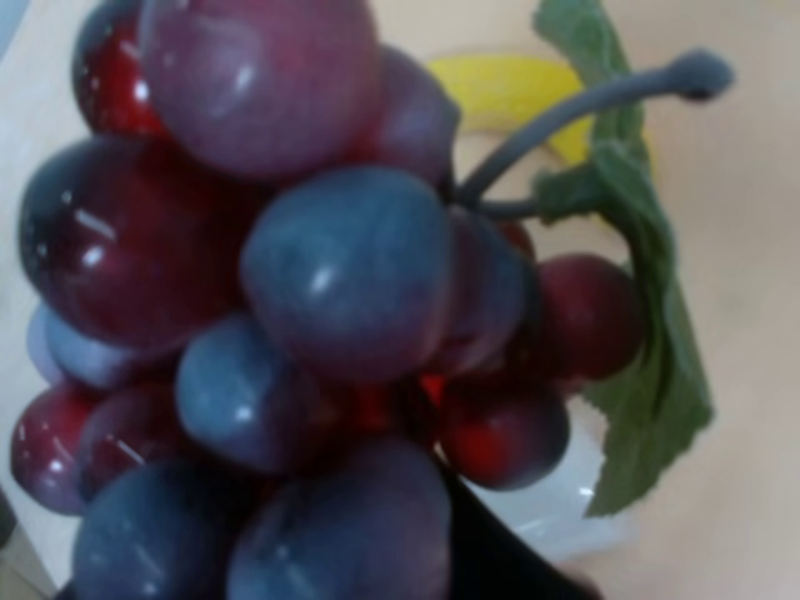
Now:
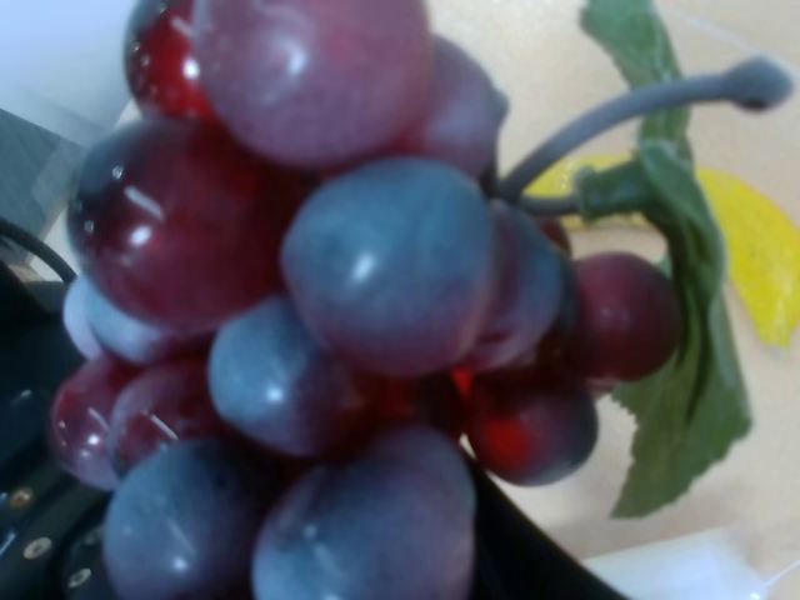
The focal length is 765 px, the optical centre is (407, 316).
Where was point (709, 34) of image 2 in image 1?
out of view
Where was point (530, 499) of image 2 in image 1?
hidden
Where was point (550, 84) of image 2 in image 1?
out of view
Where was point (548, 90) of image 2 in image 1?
out of view
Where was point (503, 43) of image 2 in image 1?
out of view
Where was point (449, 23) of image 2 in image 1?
out of view
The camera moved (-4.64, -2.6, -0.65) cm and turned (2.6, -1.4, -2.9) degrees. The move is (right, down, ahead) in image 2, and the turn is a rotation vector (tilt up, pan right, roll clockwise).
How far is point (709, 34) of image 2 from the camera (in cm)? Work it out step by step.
Match in image 1: out of view, so can't triangulate
Depth by eye ≈ 35.2 cm
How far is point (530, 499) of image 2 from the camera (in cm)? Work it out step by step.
Match in image 1: hidden, so can't triangulate
Depth by eye ≈ 35.7 cm
